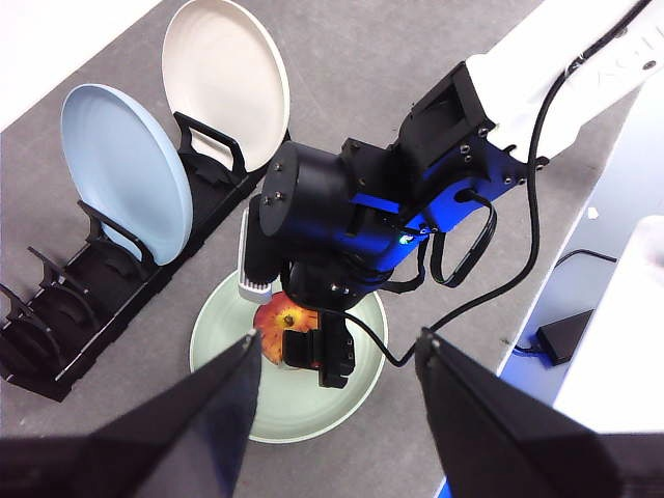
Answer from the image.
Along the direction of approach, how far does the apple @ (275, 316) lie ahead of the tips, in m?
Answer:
0.294 metres.
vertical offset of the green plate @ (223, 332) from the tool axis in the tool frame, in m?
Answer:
Down by 0.187 metres.
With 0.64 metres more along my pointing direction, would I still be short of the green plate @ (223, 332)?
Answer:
No.
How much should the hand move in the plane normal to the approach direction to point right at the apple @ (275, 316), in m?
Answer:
Left by 0.063 metres and down by 0.151 metres.
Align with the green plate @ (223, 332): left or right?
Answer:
Left.
